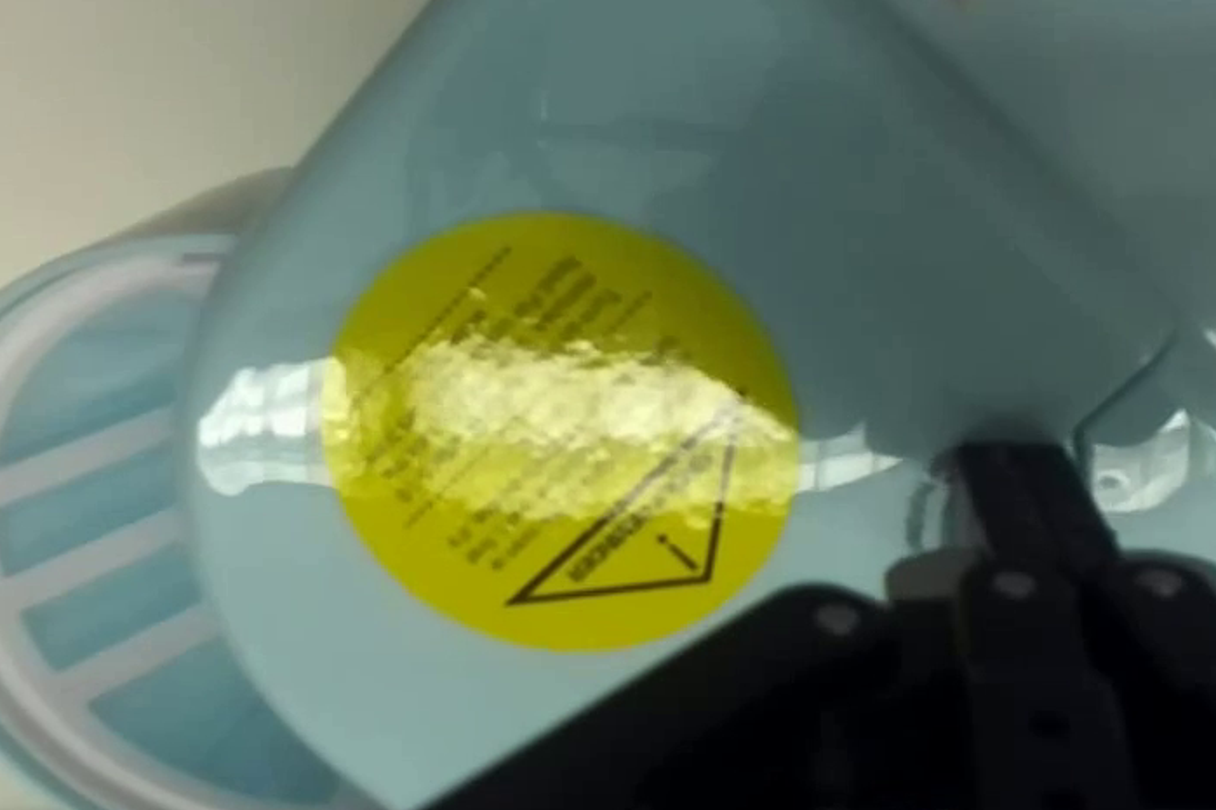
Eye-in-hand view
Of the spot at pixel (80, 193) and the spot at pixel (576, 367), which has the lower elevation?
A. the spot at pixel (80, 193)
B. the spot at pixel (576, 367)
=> A. the spot at pixel (80, 193)
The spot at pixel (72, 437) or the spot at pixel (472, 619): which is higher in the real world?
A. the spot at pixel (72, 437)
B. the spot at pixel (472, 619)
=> B. the spot at pixel (472, 619)
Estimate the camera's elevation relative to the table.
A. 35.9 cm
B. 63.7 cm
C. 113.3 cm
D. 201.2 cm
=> A. 35.9 cm
